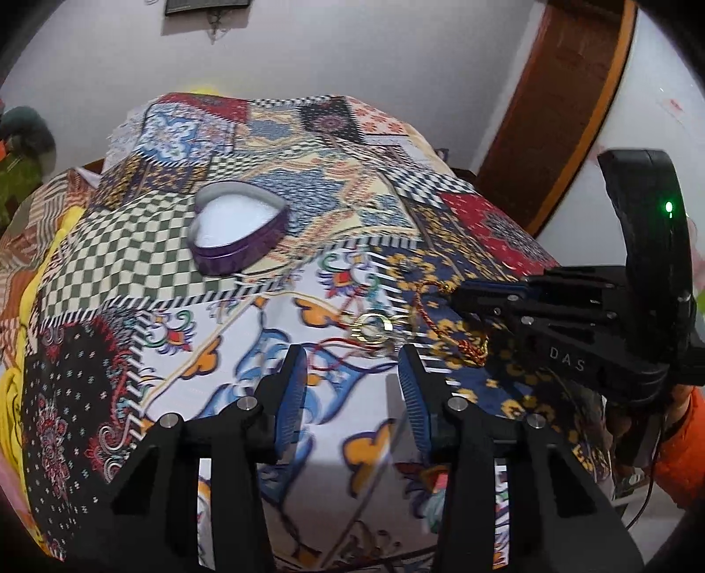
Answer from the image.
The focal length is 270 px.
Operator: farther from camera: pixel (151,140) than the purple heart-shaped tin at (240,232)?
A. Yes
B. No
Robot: A
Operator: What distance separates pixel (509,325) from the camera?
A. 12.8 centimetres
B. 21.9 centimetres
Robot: A
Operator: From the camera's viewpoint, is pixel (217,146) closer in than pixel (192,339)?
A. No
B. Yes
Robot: A
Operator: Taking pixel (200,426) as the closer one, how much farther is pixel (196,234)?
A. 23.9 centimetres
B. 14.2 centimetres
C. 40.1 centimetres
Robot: B
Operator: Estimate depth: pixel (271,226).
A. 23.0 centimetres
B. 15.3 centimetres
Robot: A
